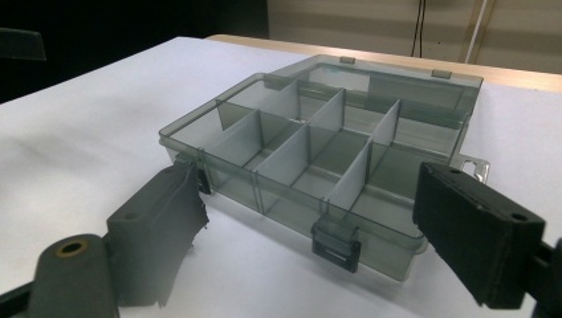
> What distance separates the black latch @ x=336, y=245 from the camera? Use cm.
15.1
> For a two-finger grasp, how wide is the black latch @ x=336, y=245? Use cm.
2.8
